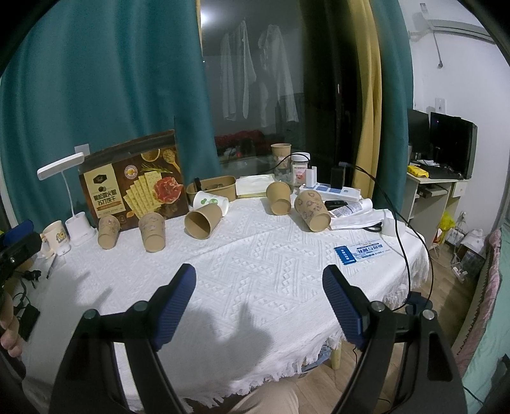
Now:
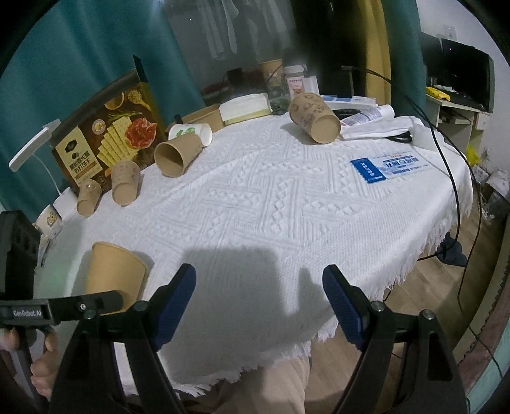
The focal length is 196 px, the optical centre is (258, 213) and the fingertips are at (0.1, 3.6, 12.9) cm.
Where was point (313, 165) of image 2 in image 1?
[309, 249]
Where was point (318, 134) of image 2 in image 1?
[314, 226]
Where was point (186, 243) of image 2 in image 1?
[222, 294]
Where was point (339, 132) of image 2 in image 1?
[329, 224]
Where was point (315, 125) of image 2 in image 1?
[313, 220]
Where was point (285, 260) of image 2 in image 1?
[291, 310]
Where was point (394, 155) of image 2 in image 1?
[365, 243]
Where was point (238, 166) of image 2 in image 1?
[254, 242]
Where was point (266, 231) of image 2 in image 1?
[279, 291]
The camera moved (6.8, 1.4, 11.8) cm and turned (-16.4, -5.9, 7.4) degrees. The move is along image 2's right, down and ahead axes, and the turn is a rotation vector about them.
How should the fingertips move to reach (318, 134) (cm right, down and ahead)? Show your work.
Match in image 1: (314, 226)
Lens distortion: too large to triangulate
Estimated depth ≈ 27.6 cm
Right of the camera ≈ 9.3 cm
Down from the camera ≈ -12.1 cm
From the fingertips = (right, down, depth) - fingertips = (9.3, -12.1, 27.6) - (0.1, 3.6, 12.9) = (9.2, -15.7, 14.7) cm
Between the fingers? no
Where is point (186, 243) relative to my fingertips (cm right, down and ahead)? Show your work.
Match in image 1: (222, 294)
Lens distortion: small
Without the rotation = (222, 294) rotated by (16.4, 5.9, -7.4) degrees = (251, 236)
Parallax in x = 251 - 186 = 65 px
Pixels from centre = 251 - 258 = -7 px
Depth = (focal length × move right - pixels from centre × move ahead) / parallax = (196 × 6.8 - (-7) × 11.8) / 65 = (1332.8 - (-82.6)) / 65 = 1415.4 / 65 = 21.8 cm
Right of the camera ≈ -8.4 cm
Down from the camera ≈ 3.5 cm
From the fingertips = (right, down, depth) - fingertips = (-8.4, 3.5, 21.8) - (0.1, 3.6, 12.9) = (-8.5, -0.1, 8.9) cm
Between the fingers? no
